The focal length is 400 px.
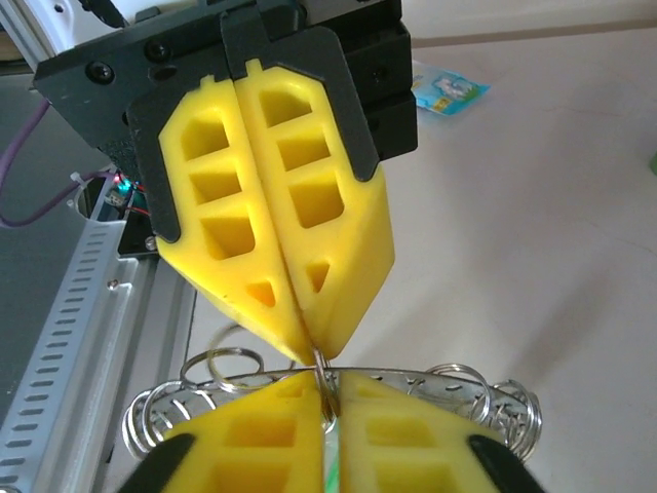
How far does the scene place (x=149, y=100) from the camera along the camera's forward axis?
9.9cm

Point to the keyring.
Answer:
(441, 382)

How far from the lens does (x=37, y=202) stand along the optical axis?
0.448m

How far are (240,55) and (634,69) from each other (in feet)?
2.126

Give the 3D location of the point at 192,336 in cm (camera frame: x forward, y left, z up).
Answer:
(33.5, 11.2, -7.5)

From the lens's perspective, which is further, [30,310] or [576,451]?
[30,310]

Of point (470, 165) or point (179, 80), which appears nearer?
point (179, 80)

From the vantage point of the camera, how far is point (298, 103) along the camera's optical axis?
0.094 metres

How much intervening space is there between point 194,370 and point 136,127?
26.1 cm

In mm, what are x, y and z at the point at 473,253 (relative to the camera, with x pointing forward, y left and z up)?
(368, -134, -6)

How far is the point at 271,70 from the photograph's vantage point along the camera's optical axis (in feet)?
0.309

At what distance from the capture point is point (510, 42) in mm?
601

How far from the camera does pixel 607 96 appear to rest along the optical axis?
1.651 feet

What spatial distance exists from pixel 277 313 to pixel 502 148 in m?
0.446

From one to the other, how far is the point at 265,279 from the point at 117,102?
7.2 centimetres

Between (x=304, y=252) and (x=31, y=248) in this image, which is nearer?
(x=304, y=252)

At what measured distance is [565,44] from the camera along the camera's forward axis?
0.589m

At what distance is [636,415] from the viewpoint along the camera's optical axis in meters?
0.274
